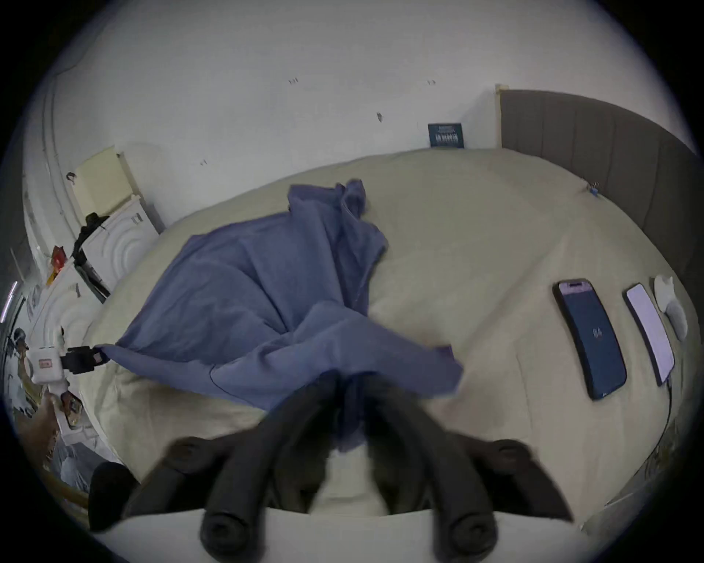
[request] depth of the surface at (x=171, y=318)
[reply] 27.4 cm
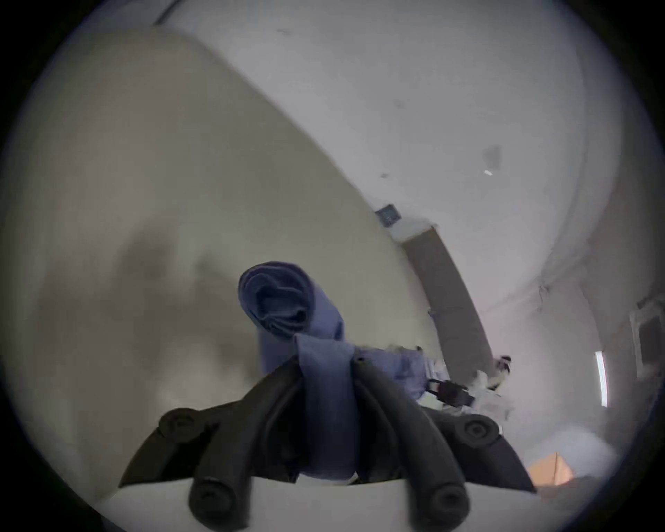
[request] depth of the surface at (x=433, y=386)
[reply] 37.3 cm
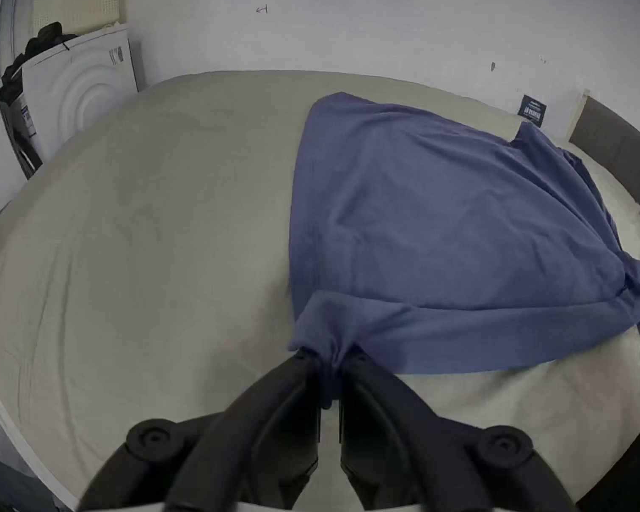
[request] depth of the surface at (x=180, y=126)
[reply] 34.2 cm
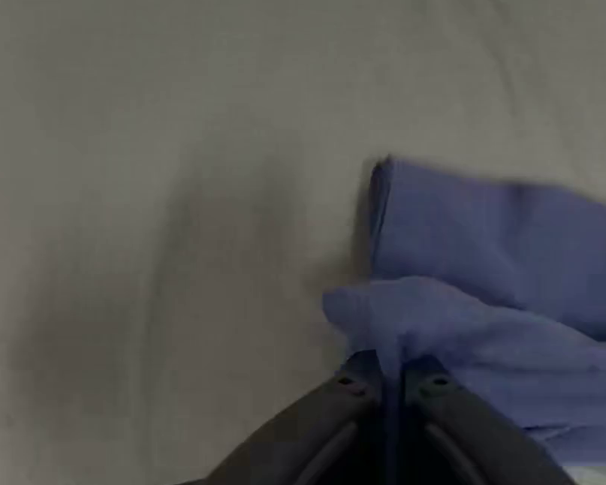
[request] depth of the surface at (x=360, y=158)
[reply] 19.2 cm
